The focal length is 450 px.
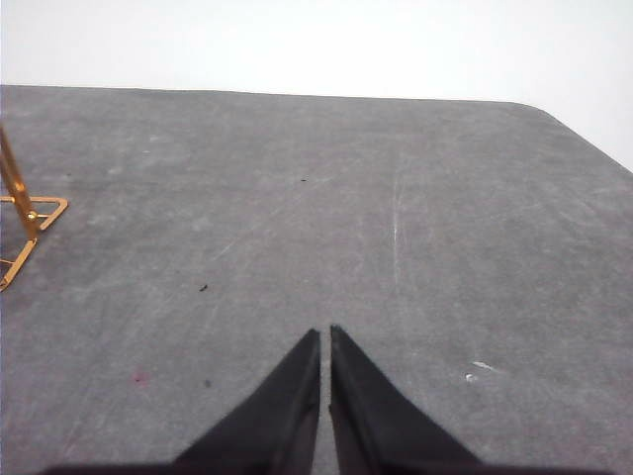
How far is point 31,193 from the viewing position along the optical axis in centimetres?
40.0

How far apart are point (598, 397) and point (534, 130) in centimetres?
45.7

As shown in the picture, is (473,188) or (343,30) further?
(343,30)

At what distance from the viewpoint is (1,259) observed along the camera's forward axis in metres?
0.314

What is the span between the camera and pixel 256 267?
1.082 feet

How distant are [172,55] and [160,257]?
43.0cm

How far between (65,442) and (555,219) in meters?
0.407

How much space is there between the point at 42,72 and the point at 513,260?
684 mm

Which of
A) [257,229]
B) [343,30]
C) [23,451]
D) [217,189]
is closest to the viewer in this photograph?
[23,451]

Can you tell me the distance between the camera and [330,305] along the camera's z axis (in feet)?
0.988

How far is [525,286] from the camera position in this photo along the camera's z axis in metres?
0.329

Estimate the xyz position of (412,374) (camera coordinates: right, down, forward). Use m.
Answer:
(0.050, 0.079, 0.256)

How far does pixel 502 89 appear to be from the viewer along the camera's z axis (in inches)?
27.47

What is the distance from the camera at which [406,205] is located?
42.1 cm

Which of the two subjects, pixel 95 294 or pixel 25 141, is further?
pixel 25 141

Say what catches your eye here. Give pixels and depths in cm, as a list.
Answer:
- rack (22, 212): 32.0 cm

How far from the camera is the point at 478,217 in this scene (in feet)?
1.346

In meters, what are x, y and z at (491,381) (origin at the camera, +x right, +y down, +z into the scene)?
(0.094, 0.082, 0.255)
